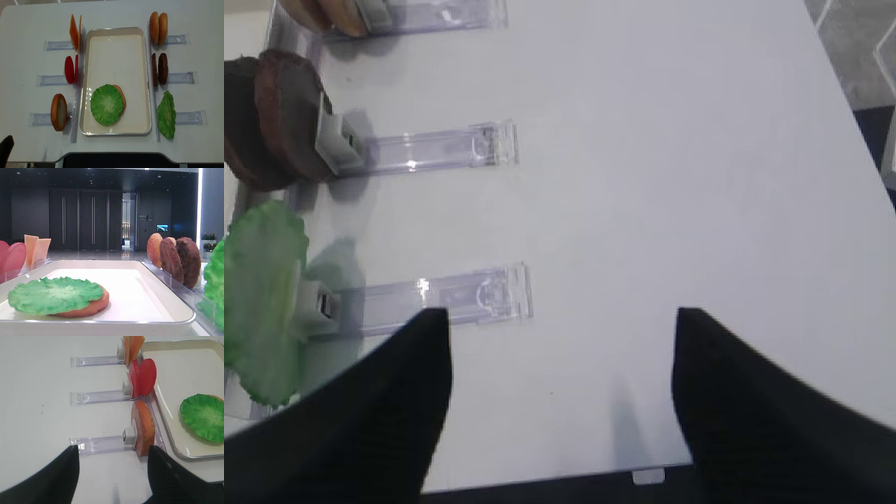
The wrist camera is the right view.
Counting only the direction the gripper points, the spare lettuce at (265, 299) is ahead of the jaw tips by 14 centimetres.
The lateral correction needed for the spare lettuce at (265, 299) is to the left.
